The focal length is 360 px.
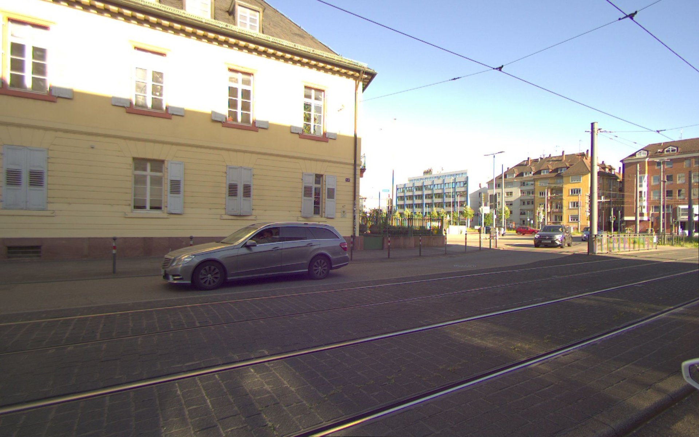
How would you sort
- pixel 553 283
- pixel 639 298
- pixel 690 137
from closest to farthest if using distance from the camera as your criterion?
1. pixel 639 298
2. pixel 553 283
3. pixel 690 137

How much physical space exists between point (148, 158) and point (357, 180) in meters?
9.57

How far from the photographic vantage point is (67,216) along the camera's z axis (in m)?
12.6

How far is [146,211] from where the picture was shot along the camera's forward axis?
13795 mm

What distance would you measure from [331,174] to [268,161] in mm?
3228

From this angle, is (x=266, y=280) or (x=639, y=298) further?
(x=266, y=280)

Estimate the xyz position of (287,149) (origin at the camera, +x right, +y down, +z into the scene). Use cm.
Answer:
(-302, -318, 1663)

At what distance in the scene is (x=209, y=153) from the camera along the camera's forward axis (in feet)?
49.1

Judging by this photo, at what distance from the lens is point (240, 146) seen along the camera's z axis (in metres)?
15.5

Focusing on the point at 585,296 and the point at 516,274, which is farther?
the point at 516,274

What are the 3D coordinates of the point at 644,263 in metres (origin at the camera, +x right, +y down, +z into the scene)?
(10.47, 1.44, 12.82)

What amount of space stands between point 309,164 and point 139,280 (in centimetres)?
985

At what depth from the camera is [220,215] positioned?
15.2m

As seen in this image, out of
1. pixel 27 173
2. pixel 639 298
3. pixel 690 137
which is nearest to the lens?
pixel 639 298

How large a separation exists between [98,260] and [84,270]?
2.08 meters

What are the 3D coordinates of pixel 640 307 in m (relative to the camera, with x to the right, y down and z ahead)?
(4.99, 1.43, 6.21)

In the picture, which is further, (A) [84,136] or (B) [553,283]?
(A) [84,136]

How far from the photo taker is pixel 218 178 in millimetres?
15189

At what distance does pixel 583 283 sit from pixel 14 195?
56.0 ft

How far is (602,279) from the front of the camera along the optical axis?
9.00 m

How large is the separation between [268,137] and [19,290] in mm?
10497

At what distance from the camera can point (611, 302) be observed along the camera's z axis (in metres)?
6.62

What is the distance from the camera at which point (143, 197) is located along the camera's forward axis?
1396 centimetres
